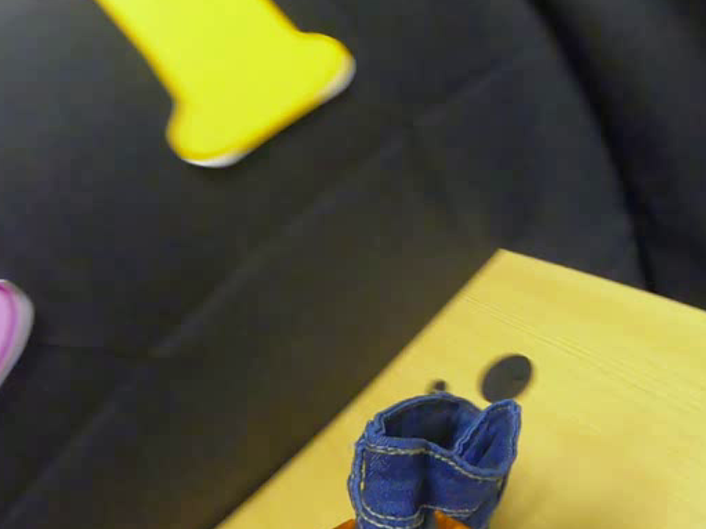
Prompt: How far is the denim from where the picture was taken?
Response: 10.9 cm

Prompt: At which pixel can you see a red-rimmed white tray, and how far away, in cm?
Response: No red-rimmed white tray in view

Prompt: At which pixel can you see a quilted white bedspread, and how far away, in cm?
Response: Not in frame

